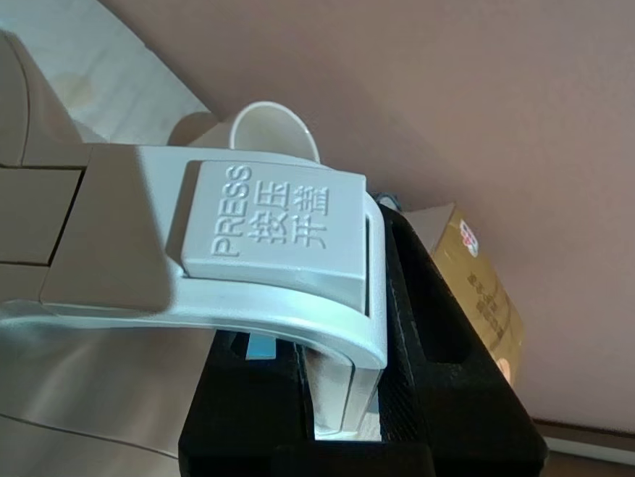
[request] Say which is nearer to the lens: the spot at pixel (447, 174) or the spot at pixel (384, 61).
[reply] spot at pixel (384, 61)
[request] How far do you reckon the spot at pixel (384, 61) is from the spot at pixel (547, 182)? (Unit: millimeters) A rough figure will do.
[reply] 147
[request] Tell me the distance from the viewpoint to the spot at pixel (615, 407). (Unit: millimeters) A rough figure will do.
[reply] 590
